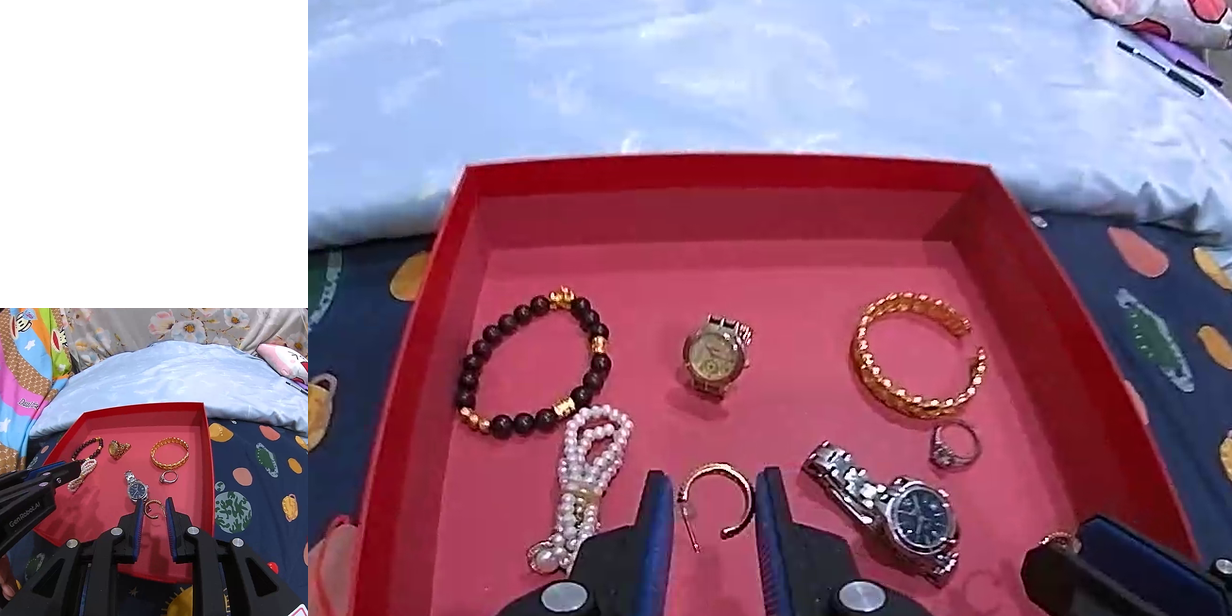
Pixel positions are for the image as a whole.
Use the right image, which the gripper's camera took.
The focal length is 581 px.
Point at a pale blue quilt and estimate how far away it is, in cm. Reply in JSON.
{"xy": [663, 35], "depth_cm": 33.7}
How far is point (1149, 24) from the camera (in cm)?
59.6
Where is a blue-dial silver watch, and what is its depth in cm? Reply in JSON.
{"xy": [900, 519], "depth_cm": 16.5}
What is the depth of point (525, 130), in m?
0.262
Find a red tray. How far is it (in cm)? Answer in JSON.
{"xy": [711, 167], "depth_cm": 23.5}
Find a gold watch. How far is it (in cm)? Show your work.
Location: (715, 355)
Opposite edges: (707, 395), (723, 317)
Size in pixels = √((723 - 707)² + (395 - 317)²) = 80 px
Real size ≈ 2.8 cm
Depth = focal length · real size / size in pixels = 581 · 2.8 / 80 = 20.3 cm
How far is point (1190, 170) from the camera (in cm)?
32.0
